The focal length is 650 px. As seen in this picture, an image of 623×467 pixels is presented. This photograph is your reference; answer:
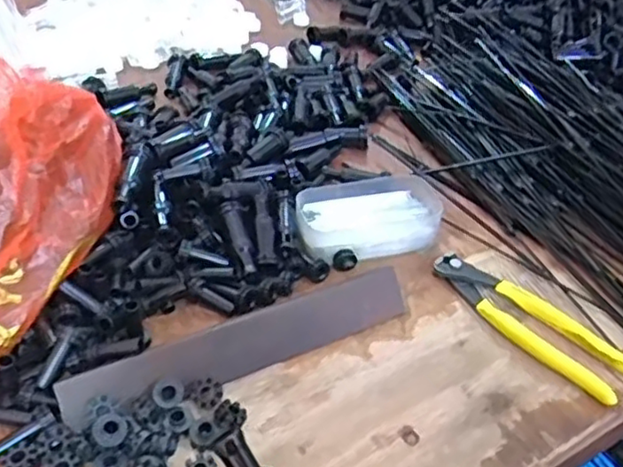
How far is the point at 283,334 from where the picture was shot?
470 mm

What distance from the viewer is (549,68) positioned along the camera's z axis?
2.358ft

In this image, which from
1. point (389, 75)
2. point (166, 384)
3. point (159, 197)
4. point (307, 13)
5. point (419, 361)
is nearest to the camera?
point (166, 384)

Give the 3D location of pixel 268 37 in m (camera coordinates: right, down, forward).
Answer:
(-0.060, -0.281, 0.936)

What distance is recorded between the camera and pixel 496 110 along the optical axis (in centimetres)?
70.2

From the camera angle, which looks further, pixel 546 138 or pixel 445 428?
pixel 546 138

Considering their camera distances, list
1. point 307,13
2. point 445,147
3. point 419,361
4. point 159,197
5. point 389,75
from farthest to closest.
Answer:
point 307,13, point 389,75, point 445,147, point 159,197, point 419,361

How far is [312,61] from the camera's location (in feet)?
2.68

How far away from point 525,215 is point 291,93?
29.6 cm

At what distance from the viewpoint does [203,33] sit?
2.866ft

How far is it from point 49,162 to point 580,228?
441 mm

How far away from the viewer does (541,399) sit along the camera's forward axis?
1.444 ft

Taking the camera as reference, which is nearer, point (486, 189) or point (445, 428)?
point (445, 428)

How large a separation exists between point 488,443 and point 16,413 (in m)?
0.29

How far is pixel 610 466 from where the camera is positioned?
3.138 ft

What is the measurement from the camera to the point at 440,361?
46.5 cm

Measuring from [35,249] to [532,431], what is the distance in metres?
0.34

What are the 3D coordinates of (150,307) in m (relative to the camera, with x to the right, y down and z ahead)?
(-0.114, 0.052, 0.476)

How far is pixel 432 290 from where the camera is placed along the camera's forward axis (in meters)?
0.52

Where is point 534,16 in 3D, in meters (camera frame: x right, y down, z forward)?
(0.297, -0.289, 0.839)

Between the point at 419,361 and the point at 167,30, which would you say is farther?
the point at 167,30

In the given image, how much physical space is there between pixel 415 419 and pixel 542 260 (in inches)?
8.10

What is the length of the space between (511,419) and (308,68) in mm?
507
